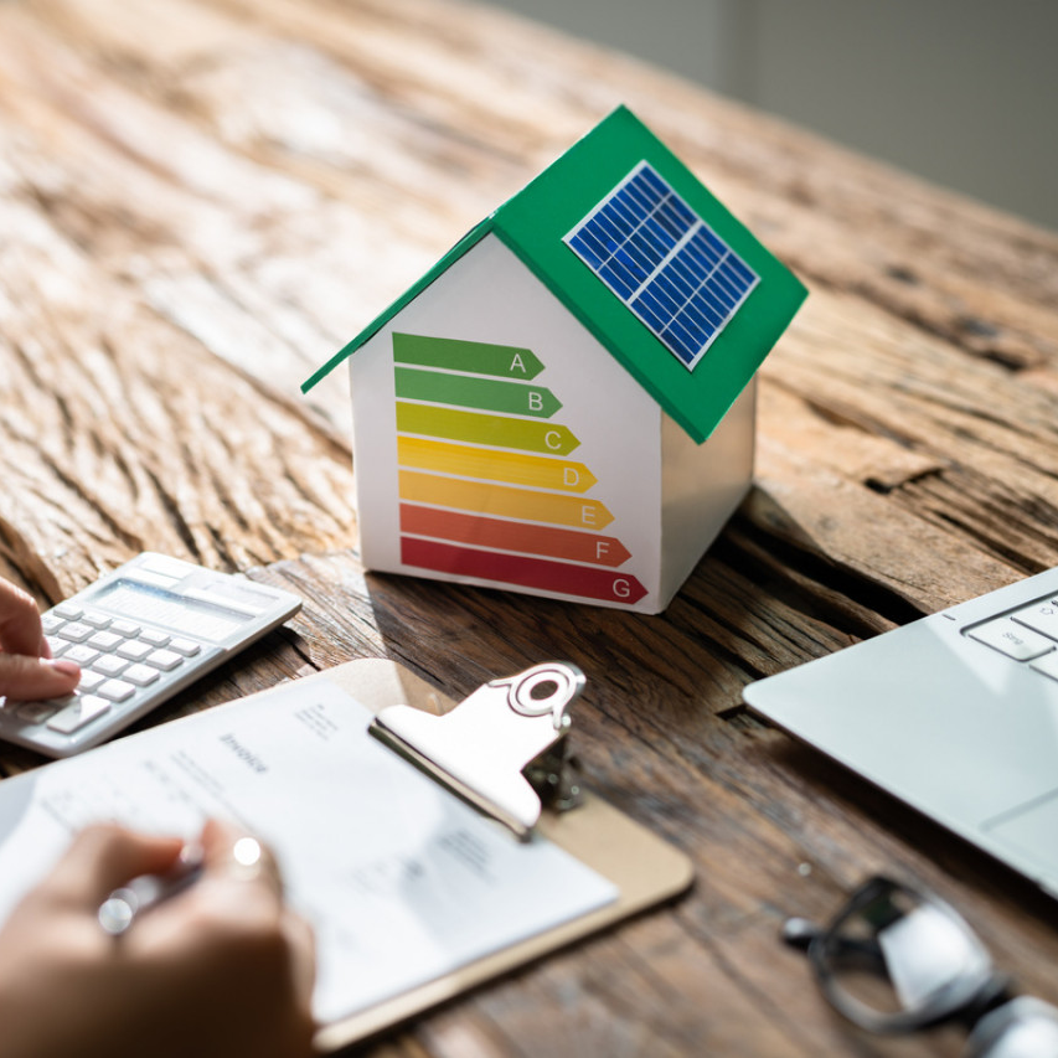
How far back from the lens is the spot at 706,573?
=> 26.0 in
Find the real distance, not the image one, between the model house seen at 569,385 and the white calculator seen at 132,650.
=> 6.1 in
depth of the white calculator
=> 23.7 in
Guess how far the metal clip on clipboard seen at 497,744 is from the lens.
=> 21.7 in
Estimate the real-world distance between the metal clip on clipboard seen at 497,744 and the spot at 163,484.
=> 9.2 in
Which is further into the scene, the model house or the spot at 163,484?
=> the spot at 163,484
So which is further, the spot at 437,448 or the spot at 603,849?
=> the spot at 437,448
Distance between the spot at 706,573 and the spot at 437,448 please
=> 4.0 in
